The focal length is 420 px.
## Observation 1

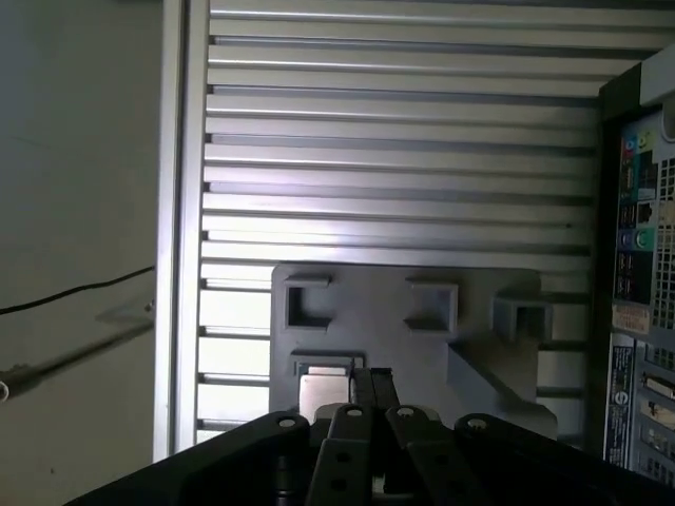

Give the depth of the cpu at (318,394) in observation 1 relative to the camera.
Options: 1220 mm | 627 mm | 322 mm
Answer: 322 mm
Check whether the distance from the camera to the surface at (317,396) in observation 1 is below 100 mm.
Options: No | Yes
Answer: No
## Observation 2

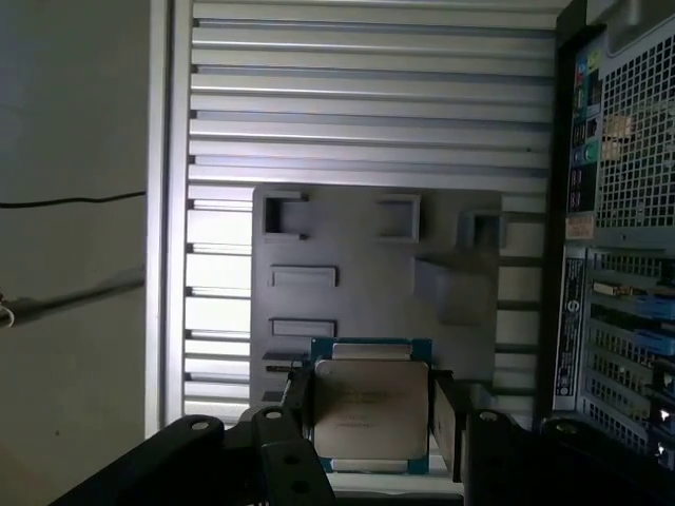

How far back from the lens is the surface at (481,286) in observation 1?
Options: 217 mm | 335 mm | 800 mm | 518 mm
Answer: 335 mm
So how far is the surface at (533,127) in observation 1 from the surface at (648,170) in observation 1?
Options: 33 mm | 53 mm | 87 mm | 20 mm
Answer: 87 mm
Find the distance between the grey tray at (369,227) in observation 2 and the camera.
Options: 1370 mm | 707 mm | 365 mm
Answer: 365 mm
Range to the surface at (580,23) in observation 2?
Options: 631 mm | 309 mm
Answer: 309 mm
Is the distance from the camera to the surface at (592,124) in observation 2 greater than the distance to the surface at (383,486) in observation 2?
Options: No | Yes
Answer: No
